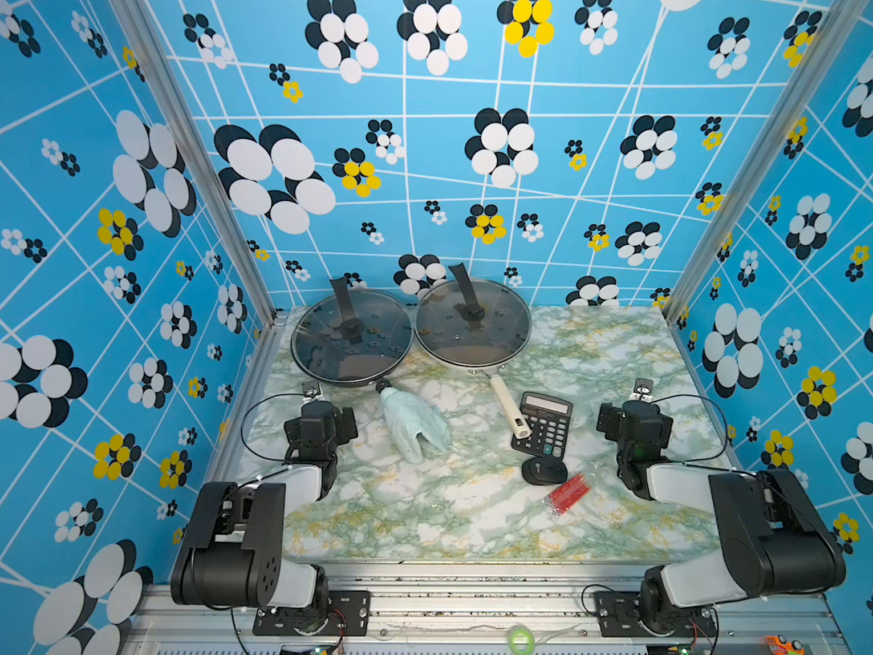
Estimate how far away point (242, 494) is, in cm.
50.0
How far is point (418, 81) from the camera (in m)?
0.81
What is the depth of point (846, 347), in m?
0.72
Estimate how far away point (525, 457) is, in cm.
94.4
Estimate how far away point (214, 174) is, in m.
0.93
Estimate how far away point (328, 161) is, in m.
0.93
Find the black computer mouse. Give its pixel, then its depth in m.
(541, 470), 0.895 m
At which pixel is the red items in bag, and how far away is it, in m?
(564, 497), 0.878 m
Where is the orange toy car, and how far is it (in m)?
(780, 647), 0.698 m
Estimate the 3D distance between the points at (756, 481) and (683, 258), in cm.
78.1
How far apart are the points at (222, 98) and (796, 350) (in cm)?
123.9
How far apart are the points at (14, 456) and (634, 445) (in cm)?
91.3
